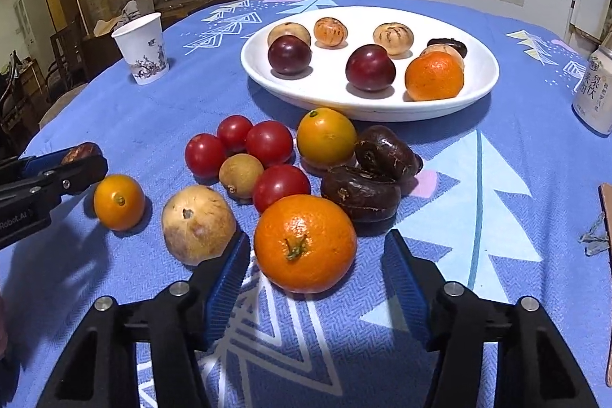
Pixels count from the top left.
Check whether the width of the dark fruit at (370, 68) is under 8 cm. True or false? True
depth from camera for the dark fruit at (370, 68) 7.9 in
